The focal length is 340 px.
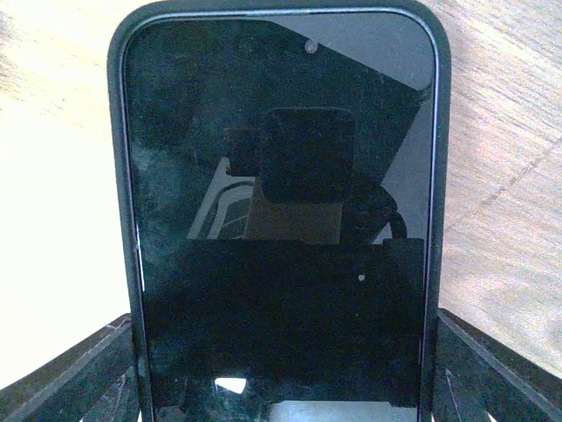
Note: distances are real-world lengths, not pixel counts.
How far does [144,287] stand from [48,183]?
0.124 ft

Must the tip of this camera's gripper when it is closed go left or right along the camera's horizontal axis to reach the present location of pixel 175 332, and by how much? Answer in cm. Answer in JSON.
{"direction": "left", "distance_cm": 2.8}

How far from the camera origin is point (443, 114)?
0.264ft

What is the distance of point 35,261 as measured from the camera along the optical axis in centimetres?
9.3

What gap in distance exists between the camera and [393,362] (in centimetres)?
8.6

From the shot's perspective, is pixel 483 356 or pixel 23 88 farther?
pixel 23 88

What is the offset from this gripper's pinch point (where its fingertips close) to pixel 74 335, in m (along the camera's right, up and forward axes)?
(-0.060, -0.002, 0.001)

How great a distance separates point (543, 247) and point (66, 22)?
0.135 metres

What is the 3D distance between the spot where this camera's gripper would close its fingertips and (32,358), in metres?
0.073

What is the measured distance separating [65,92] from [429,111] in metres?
0.090

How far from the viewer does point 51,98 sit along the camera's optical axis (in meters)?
0.086

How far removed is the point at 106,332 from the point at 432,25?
0.332ft

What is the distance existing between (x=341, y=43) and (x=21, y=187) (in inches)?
3.51

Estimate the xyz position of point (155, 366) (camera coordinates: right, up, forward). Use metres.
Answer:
(-0.033, -0.040, 0.089)

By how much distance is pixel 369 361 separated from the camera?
8.7cm

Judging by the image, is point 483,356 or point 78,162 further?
point 78,162

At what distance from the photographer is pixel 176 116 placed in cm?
8.1

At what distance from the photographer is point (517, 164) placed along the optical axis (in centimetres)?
8.8

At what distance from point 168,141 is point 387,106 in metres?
0.052

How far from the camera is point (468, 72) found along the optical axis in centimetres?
8.4

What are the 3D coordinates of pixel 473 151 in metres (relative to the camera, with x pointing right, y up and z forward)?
(0.049, 0.016, 0.088)

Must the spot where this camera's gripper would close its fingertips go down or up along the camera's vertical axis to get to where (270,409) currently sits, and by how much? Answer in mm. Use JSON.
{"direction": "down", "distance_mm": 19}

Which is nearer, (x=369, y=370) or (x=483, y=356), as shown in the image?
(x=483, y=356)

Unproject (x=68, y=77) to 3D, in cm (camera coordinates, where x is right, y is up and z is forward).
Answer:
(-5.3, 3.4, 8.5)

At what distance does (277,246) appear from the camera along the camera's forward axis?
0.278 ft
